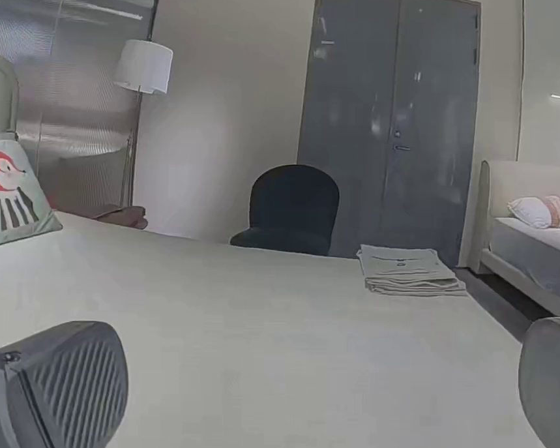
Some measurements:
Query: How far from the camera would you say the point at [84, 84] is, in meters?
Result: 2.07 m.
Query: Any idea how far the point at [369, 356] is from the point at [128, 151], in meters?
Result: 2.64 m.
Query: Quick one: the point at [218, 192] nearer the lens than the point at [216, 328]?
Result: No.
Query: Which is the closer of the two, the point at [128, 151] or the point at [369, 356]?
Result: The point at [369, 356].
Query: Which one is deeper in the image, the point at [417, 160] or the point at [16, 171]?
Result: The point at [417, 160].
